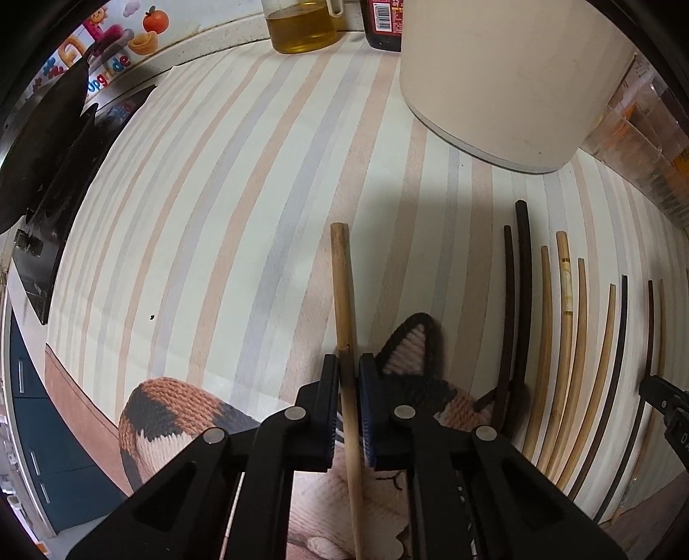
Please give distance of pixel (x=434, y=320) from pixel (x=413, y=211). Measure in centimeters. 6.0 cm.
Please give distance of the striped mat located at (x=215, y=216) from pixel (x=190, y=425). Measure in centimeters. 13.4 cm.
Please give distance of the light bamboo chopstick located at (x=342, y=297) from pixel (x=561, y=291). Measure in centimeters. 12.9 cm.
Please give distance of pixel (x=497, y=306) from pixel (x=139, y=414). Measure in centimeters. 24.1 cm.
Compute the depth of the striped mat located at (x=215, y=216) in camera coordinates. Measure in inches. 6.0 in.
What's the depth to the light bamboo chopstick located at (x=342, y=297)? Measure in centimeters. 13.0 cm.
